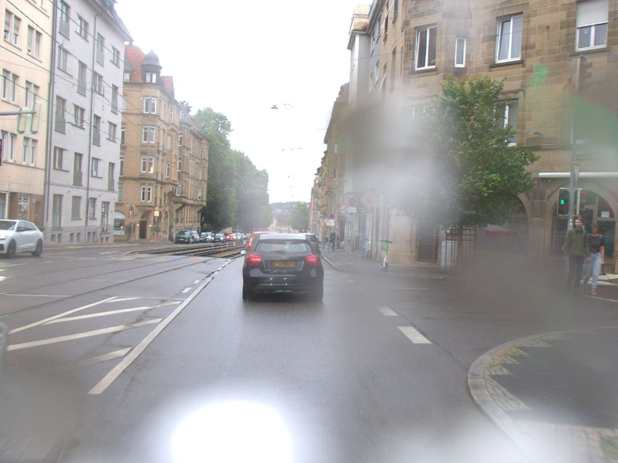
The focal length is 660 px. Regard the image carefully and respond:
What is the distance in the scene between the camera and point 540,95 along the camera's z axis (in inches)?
1057

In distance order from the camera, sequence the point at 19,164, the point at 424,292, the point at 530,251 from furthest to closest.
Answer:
the point at 19,164 → the point at 530,251 → the point at 424,292

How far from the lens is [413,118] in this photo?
82.9ft

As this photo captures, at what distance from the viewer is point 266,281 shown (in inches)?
532

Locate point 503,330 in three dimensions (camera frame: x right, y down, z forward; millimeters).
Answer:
(2883, 1395, 9692)

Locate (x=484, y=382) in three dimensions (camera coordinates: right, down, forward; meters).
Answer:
(1.70, 1.39, 6.34)

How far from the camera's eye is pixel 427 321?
10.7m

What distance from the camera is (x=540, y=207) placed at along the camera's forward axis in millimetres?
26709

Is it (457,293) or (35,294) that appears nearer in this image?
(35,294)

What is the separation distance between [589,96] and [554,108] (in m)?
1.33

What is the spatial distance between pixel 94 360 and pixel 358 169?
41585 mm

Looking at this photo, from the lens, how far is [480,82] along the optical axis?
94.7ft

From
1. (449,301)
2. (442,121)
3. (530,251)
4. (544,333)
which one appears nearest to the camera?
(544,333)

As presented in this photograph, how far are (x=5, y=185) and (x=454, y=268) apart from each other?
2978 cm

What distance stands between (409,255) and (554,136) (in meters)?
8.75

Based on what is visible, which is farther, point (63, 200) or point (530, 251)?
point (63, 200)

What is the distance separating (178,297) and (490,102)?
14508mm

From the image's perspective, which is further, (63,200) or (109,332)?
(63,200)

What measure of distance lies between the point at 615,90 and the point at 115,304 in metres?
20.4

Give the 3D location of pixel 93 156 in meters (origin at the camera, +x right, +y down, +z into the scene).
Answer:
(-18.80, -6.26, 57.38)

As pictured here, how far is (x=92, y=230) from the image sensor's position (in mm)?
58027

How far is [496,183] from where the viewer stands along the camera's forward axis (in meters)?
21.9

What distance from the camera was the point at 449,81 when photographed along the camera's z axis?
2403 cm
